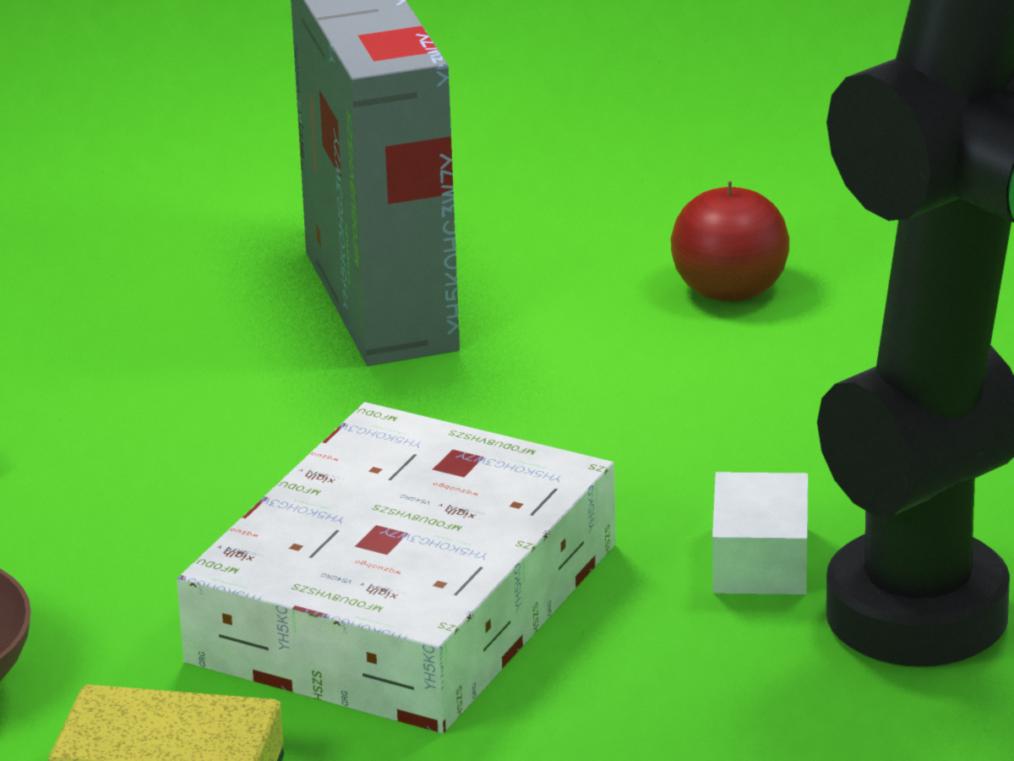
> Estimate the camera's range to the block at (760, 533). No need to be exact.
approx. 8 ft
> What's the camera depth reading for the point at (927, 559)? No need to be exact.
approx. 8 ft
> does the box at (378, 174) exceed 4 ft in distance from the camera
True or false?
true
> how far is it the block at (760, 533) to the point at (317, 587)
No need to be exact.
approx. 1 ft
